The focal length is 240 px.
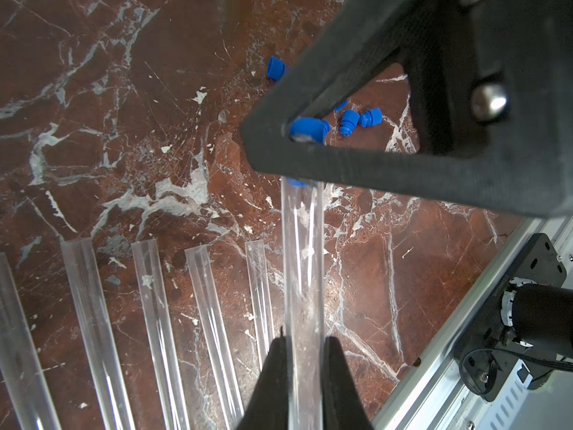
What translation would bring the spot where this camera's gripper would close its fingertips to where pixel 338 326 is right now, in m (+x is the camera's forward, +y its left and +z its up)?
(0.125, -0.040, -0.046)

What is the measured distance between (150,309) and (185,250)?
4.5 cm

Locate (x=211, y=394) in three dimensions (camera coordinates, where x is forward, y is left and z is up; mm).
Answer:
(192, 57, -130)

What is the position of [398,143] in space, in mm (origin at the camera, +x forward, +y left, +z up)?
(253, -123, 72)

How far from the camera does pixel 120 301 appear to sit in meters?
0.18

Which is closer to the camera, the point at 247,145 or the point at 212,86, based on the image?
the point at 247,145

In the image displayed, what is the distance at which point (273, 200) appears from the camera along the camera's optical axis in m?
0.22

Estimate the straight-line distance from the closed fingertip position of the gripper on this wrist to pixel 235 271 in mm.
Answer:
120

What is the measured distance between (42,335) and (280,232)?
172 mm

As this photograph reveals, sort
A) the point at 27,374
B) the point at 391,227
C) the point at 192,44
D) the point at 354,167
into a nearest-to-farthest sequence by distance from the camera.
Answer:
the point at 354,167 → the point at 27,374 → the point at 192,44 → the point at 391,227

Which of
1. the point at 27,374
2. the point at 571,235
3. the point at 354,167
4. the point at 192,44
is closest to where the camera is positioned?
the point at 354,167

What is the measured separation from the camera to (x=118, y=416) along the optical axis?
0.584 ft

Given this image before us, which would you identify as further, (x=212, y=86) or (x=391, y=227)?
(x=391, y=227)

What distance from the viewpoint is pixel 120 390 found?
17.9 centimetres

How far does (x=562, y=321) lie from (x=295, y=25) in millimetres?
371

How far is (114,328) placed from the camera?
183 mm

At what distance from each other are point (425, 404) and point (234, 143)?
304mm

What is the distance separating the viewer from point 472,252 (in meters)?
0.27

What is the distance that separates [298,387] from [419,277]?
214 mm

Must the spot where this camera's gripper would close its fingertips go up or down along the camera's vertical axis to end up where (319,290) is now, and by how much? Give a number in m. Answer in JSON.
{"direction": "up", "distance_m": 0.025}

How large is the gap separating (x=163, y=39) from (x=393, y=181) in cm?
23.0

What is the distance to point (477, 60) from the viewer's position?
1.90 inches

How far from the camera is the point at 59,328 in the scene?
17.5 centimetres

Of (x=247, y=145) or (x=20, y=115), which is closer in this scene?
(x=247, y=145)

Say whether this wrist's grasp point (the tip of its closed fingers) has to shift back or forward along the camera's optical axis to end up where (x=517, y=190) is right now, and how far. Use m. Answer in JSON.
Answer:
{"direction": "back", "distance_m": 0.049}

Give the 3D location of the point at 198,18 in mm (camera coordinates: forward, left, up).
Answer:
(214, 74, 157)

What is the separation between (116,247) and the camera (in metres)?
0.19
